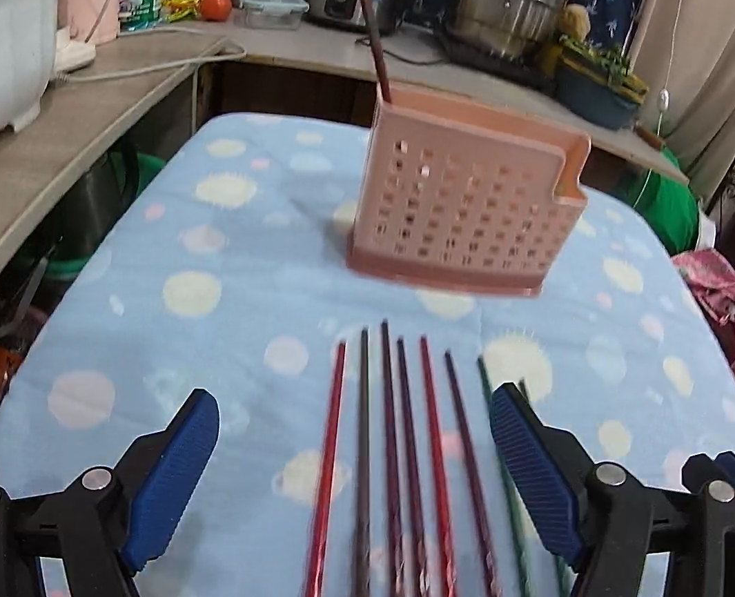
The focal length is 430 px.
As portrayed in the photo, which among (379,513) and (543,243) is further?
(543,243)

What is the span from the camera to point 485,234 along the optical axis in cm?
32.5

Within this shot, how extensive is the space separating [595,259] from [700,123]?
122.0 cm

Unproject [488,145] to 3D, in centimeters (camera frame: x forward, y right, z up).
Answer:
(26.8, 8.3, 10.3)

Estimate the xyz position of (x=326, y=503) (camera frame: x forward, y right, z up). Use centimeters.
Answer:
(22.2, -2.2, -11.7)

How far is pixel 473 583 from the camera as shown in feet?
0.657

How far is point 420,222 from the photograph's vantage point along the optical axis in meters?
0.320

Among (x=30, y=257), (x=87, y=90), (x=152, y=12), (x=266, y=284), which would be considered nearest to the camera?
(x=266, y=284)

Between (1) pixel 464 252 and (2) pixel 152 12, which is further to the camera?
(2) pixel 152 12

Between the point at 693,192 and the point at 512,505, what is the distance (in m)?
1.516

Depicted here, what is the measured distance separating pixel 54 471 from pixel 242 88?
2.674 feet

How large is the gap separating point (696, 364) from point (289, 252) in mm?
448

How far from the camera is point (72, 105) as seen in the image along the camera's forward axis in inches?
13.81

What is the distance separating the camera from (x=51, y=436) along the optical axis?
0.658 ft

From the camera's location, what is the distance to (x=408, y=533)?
219 millimetres

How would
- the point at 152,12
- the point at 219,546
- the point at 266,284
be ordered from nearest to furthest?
the point at 219,546
the point at 266,284
the point at 152,12

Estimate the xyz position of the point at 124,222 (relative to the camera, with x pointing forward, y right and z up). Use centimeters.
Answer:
(34.4, -22.5, 6.8)

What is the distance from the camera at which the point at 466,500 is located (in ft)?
0.783

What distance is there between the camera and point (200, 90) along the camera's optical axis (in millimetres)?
717

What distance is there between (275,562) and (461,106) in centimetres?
33.9

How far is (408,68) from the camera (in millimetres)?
736

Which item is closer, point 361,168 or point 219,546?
point 219,546

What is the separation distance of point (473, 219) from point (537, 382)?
13.7cm
